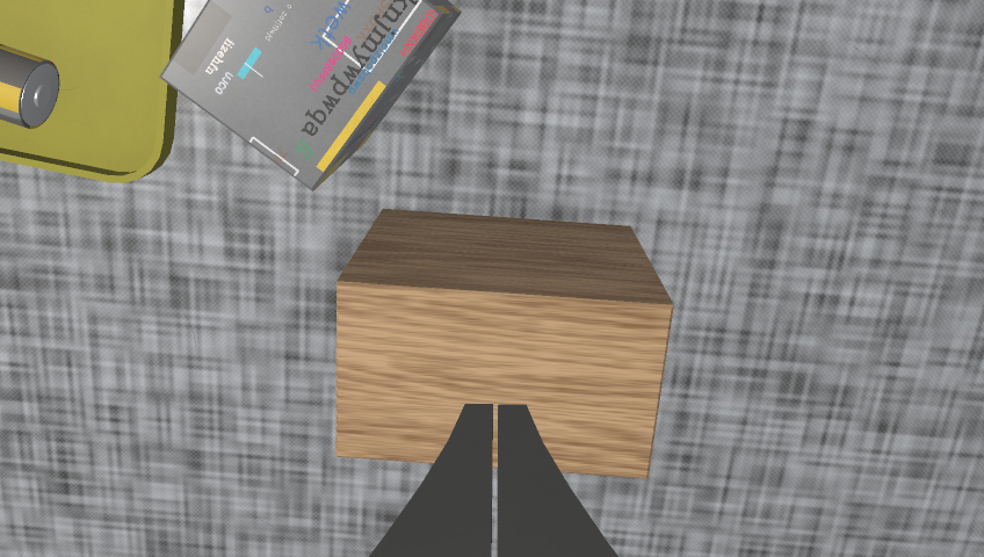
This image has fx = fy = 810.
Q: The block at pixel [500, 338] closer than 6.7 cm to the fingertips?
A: No
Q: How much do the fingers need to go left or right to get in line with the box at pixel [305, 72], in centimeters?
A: Left 5.2 cm
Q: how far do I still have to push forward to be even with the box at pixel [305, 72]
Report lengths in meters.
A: ~0.103 m
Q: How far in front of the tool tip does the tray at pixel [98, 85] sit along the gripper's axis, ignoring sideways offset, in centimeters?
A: ~18.9 cm
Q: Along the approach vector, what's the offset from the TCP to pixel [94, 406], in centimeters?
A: ~19.1 cm
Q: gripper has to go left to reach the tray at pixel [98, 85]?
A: Yes
